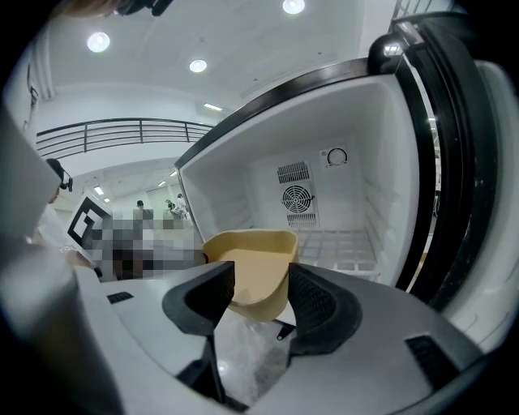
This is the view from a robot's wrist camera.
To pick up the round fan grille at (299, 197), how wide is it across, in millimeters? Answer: 82 millimeters.
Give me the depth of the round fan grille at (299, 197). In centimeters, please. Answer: 32.6 centimeters.
